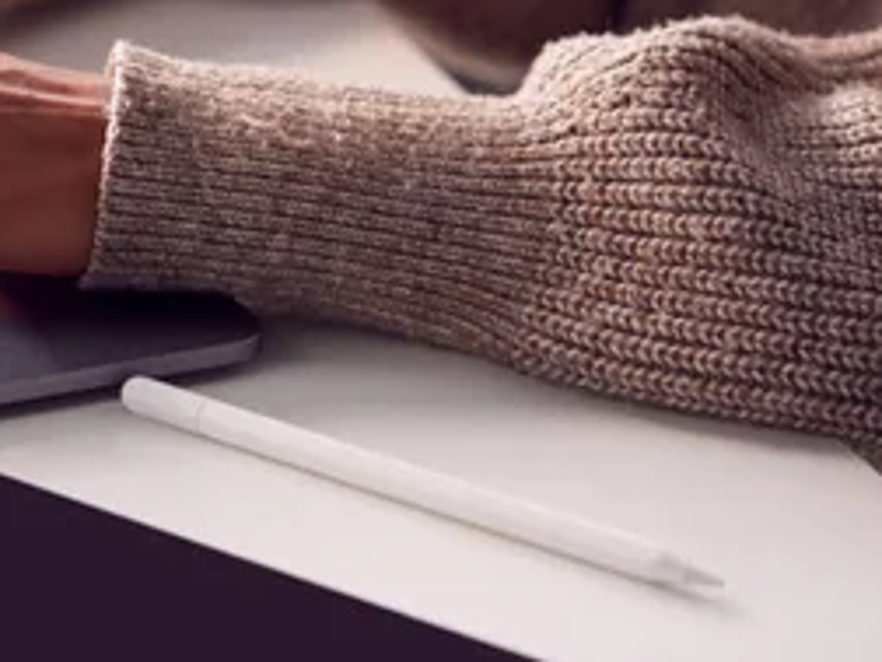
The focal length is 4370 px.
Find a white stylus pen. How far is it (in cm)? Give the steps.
Position in the image: (414, 488)
Edges: (120, 390), (715, 579)
Apparent size = √((715 - 120)² + (579 - 390)²) = 624 px
Physical size ≈ 14.6 cm
Distance = focal length · physical size / apparent size = 4370 · 14.6 / 624 = 102.2 cm
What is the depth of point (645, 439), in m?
1.060
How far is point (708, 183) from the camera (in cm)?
107.5
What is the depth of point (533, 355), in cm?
107.8
